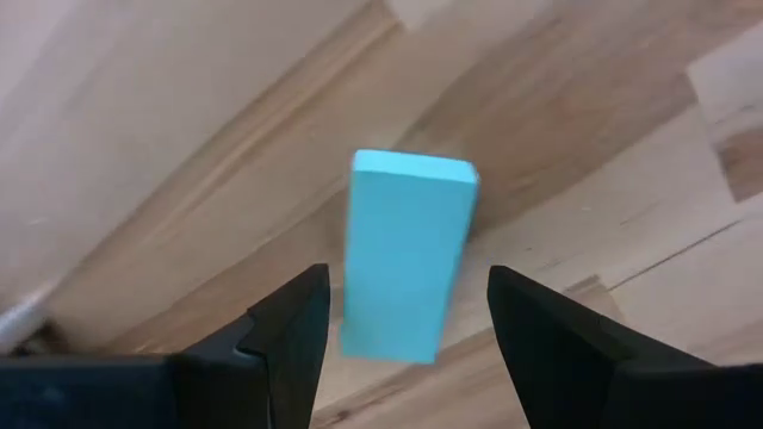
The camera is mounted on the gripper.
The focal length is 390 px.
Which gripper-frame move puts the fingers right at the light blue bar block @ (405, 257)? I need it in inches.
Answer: 0.2 in left / 0.4 in up / 0.2 in back
